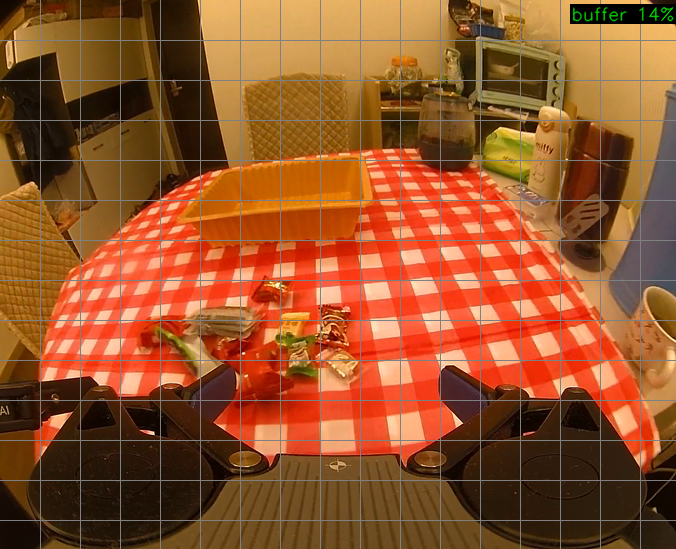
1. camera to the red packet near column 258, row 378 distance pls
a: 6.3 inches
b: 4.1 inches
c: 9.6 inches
c
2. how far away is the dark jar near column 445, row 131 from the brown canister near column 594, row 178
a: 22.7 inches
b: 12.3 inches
b
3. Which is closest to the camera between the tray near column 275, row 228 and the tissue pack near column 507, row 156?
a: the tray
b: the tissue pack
a
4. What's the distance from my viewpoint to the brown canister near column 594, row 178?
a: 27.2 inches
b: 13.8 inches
b
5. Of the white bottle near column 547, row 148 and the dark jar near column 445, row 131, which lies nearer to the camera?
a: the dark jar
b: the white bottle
b
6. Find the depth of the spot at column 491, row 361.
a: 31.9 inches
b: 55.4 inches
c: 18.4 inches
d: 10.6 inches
d
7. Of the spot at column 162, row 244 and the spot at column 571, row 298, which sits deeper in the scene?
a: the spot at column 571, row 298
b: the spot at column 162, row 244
b
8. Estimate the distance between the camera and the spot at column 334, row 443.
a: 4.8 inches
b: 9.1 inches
b
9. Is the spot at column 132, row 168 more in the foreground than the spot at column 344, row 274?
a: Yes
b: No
b
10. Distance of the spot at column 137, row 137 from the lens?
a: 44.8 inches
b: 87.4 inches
b
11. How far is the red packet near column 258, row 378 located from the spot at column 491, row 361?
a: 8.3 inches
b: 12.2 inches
a
